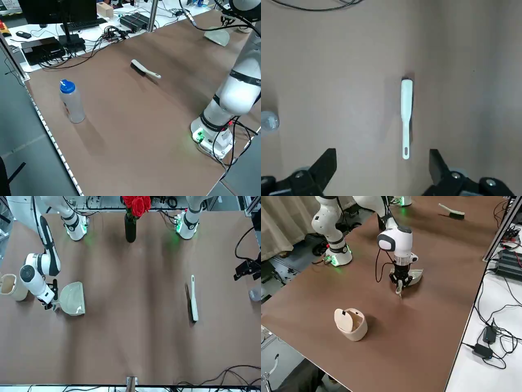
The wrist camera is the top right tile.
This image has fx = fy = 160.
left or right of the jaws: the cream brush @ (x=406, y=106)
right

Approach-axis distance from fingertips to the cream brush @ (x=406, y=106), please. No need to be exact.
0.40 metres

